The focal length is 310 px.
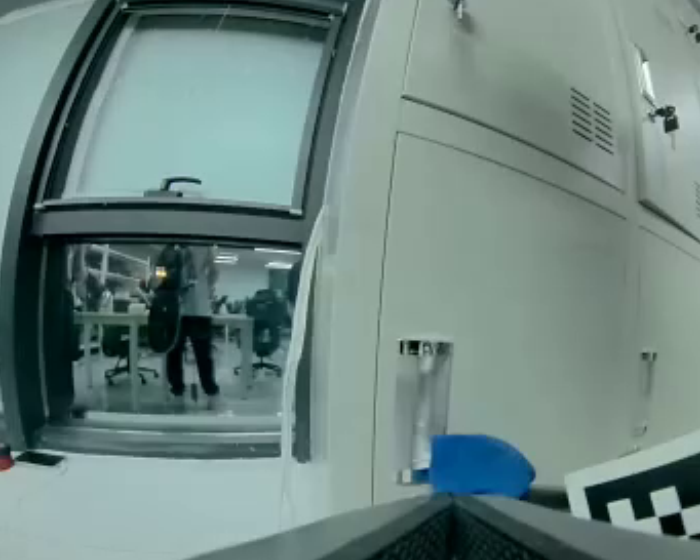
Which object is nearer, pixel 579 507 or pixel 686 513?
pixel 686 513

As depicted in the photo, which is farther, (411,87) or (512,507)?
(411,87)

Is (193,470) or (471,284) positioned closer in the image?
(471,284)

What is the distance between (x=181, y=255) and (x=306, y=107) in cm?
59.5

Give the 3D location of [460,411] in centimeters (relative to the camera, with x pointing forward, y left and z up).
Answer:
(20.4, -7.9, -9.7)

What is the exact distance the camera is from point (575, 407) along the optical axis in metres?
0.218

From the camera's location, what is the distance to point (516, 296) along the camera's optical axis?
0.721 ft

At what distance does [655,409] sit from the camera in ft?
0.776

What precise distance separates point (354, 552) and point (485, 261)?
20.6cm

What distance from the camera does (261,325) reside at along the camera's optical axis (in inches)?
39.16

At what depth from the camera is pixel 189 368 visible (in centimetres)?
97.6

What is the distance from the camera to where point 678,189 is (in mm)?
274

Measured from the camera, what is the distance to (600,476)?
0.071 m

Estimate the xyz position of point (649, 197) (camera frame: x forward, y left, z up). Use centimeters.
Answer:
(25.4, -33.5, 11.8)

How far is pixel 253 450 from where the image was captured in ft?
2.702

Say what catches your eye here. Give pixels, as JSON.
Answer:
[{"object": "large window", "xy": [187, 202]}]

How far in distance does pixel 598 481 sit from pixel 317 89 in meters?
1.188

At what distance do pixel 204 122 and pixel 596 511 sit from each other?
1209 millimetres
